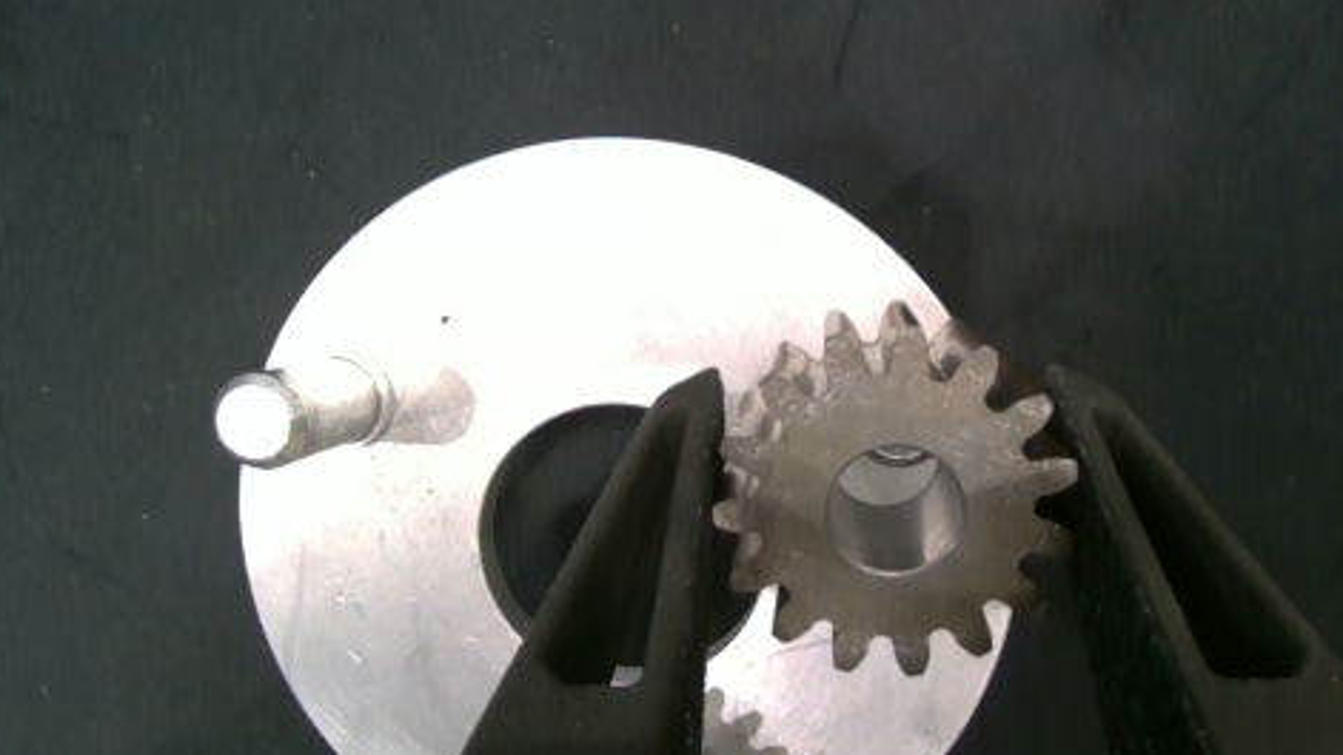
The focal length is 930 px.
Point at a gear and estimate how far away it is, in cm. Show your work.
Location: (891, 568)
Edge pixels: (737, 419), (1020, 561)
Apparent span = √((1020 - 737)² + (561 - 419)²) = 317 px
Physical span ≈ 3.5 cm
Distance from the camera = focal length × physical span / apparent span = 930 × 3.5 / 317 = 10.3 cm
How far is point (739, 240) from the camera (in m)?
0.15
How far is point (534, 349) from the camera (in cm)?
15.9
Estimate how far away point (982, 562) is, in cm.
10.2
